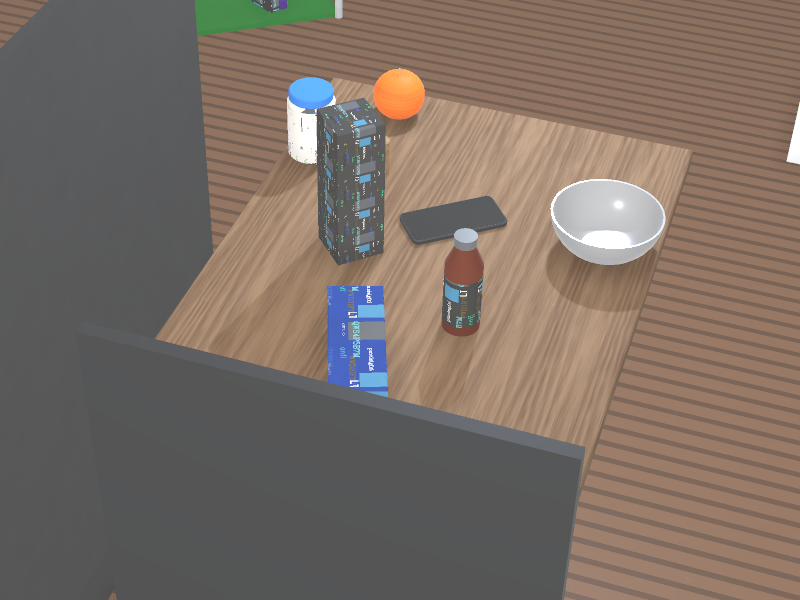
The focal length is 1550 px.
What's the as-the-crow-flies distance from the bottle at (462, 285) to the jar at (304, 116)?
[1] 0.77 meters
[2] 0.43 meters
2
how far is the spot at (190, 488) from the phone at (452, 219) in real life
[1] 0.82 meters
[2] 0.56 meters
2
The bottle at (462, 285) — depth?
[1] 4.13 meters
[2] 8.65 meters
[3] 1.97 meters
3
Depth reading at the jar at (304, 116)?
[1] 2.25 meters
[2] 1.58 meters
1
